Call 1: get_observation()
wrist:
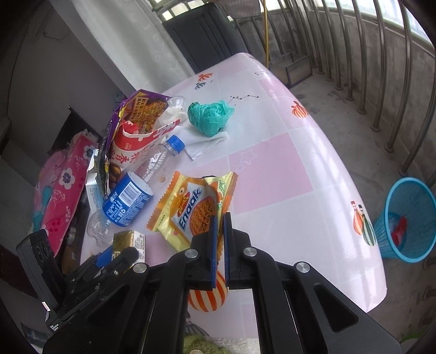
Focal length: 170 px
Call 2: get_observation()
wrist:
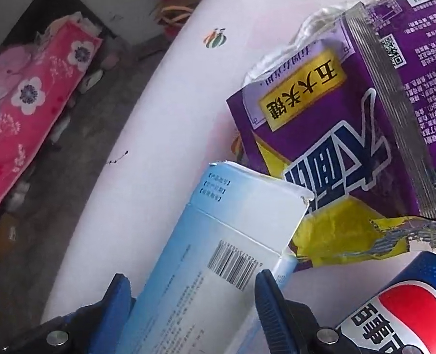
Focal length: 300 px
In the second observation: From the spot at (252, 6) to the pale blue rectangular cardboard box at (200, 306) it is 44.3 cm.
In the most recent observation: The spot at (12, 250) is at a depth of 148.9 cm.
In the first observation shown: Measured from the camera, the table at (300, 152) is 19.1 cm away.
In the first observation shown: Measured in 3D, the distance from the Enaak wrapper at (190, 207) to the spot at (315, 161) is 14.8 cm.
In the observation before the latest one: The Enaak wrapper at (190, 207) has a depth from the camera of 14.9 cm.
